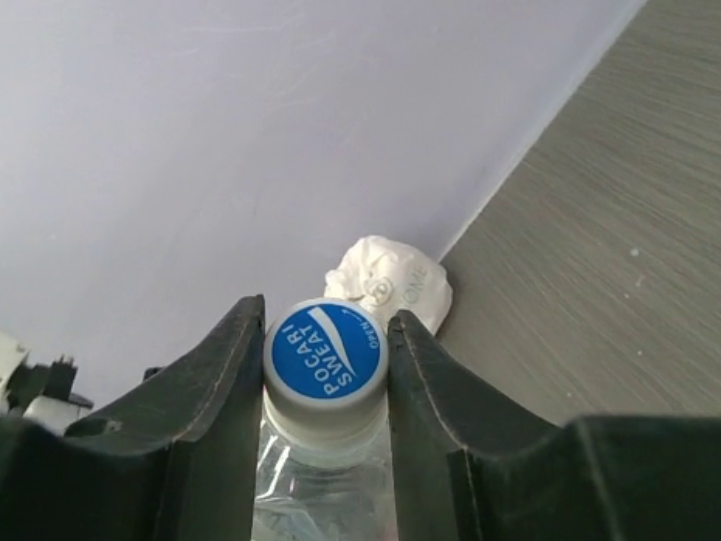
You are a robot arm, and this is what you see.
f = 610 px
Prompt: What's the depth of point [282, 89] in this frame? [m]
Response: 0.681 m

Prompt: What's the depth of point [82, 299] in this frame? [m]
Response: 0.751 m

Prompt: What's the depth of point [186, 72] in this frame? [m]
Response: 0.642 m

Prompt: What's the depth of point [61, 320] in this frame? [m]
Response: 0.758 m

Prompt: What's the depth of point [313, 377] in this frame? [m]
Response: 0.127 m

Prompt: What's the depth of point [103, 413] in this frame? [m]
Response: 0.079 m

